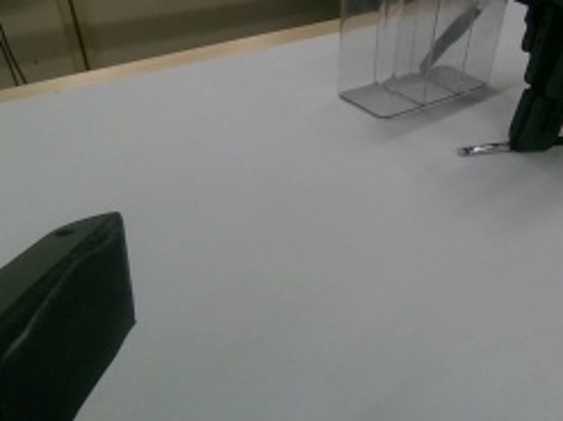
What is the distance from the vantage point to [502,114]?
0.370 meters

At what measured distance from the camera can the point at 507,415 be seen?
0.176m

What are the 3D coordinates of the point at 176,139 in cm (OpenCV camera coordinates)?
(-7.3, -4.9, 34.9)

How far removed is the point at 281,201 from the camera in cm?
28.6

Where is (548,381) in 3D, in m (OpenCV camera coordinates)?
(0.104, 0.066, 0.186)

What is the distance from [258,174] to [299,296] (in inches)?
4.23

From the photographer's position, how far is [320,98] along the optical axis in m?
0.399

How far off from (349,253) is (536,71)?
0.179 meters

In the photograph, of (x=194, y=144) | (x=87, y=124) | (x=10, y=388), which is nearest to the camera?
(x=10, y=388)

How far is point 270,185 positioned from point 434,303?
12.4 centimetres

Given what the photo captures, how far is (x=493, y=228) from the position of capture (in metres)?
0.261

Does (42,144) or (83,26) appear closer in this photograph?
(42,144)

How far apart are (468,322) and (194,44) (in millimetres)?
1585

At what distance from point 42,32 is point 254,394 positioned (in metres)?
1.448

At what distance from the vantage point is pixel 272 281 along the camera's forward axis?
0.235 meters

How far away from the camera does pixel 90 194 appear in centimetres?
29.7

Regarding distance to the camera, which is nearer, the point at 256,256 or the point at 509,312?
the point at 509,312

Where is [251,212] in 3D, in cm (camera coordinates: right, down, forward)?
(-1.6, 0.1, 27.9)

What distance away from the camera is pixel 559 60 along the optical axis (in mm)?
288

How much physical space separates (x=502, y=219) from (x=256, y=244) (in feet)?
0.448

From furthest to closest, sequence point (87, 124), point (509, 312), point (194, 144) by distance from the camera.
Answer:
point (87, 124) > point (194, 144) > point (509, 312)

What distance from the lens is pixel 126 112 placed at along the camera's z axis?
38.6cm
